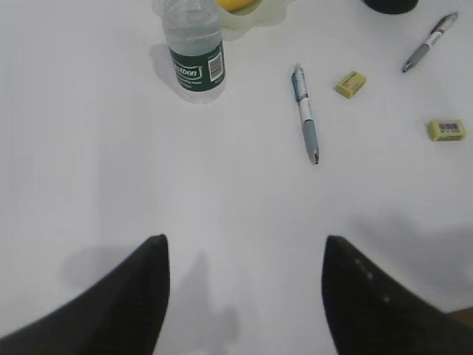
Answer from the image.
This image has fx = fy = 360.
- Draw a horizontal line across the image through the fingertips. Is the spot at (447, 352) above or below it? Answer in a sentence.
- The spot at (447, 352) appears below the fingertips in the image.
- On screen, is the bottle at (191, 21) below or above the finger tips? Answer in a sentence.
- In the photo, the bottle at (191, 21) is above the finger tips.
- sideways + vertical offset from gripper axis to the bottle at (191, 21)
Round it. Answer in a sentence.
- Aligning the claw with the bottle at (191, 21) in the gripper's own frame takes 0.05m to the left and 0.07m up.
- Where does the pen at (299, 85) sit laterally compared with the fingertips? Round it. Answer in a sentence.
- Taken left-right from the claw, the pen at (299, 85) is located 0.07m to the right.
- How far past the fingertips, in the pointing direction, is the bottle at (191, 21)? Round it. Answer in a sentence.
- The along-axis distance from the fingertips to the bottle at (191, 21) works out to 0.27m.
